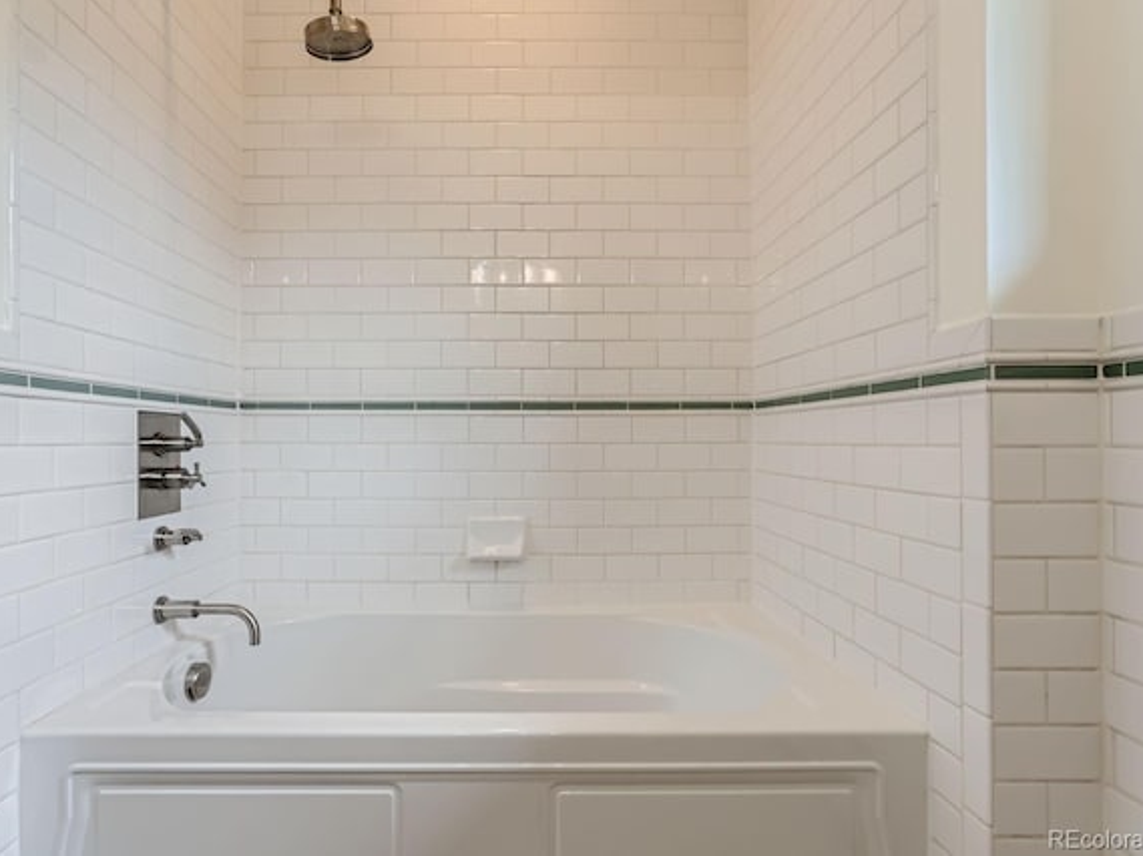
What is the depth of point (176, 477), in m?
1.729
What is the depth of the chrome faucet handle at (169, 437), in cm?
172.6
